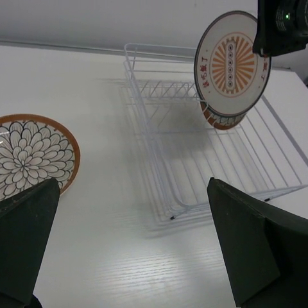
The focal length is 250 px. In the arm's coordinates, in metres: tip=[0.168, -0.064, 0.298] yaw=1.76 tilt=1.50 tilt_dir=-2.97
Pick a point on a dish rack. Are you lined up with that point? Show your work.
Dish rack: at (180, 208)
Spot straight below the gripper: (90, 278)
Offset right in the image ≈ 0.161 m
Offset up in the image ≈ 0.131 m
Image right, in the arm's axes = (cos(yaw), sin(yaw)) = (cos(1.76), sin(1.76)) = (-0.188, 0.982)
Image up, in the arm's axes = (-sin(yaw), cos(yaw)) = (-0.982, -0.188)
Move = offset right × image right + offset up × image up = 0.161 × (-0.188, 0.982) + 0.131 × (-0.982, -0.188) = (-0.159, 0.133) m
Goal = tip + move = (0.168, -0.064) + (-0.159, 0.133) = (0.009, 0.069) m
Length of the move = √((-0.159)² + 0.133²) = 0.207 m
Lined up (within 0.02 m)? 0.207 ≥ 0.02, so no
